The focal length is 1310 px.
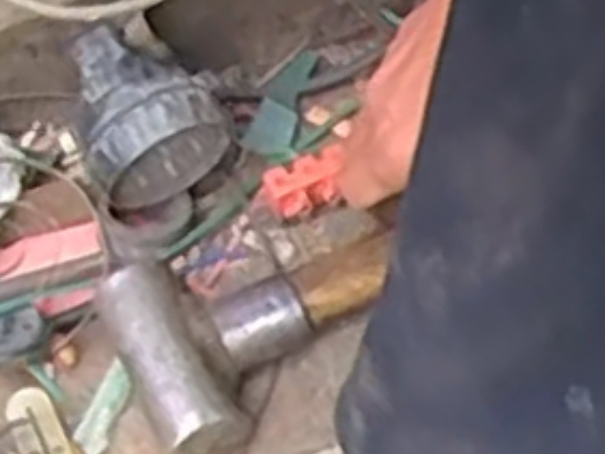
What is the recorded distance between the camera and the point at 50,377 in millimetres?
612

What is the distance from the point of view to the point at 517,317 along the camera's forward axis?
0.855ft

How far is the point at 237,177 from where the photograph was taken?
2.209ft

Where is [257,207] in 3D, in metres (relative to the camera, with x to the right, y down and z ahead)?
(-0.023, -0.010, 0.659)

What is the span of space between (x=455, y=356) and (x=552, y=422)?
0.093ft

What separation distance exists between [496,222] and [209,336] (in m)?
0.345

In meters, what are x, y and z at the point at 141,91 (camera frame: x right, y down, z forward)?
(-0.074, -0.062, 0.590)

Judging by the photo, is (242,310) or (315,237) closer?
(242,310)

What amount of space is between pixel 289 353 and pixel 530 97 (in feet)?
1.248

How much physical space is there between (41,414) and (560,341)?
1.209ft

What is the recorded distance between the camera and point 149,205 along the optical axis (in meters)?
0.640

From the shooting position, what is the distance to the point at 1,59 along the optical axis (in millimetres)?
641

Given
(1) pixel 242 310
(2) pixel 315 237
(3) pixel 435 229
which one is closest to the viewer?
(3) pixel 435 229

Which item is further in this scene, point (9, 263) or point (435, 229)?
point (9, 263)

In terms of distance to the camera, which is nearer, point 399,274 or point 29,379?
point 399,274

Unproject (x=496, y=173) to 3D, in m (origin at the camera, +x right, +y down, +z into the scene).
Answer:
(0.036, -0.010, 0.246)

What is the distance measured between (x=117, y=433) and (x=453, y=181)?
1.223ft

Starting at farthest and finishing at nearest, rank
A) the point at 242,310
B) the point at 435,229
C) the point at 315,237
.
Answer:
the point at 315,237 → the point at 242,310 → the point at 435,229

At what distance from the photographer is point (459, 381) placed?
26.8 centimetres

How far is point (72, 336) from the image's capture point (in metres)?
0.615

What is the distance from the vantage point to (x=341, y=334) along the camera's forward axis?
619mm

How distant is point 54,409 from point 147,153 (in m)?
0.124

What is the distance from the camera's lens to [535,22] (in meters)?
0.232
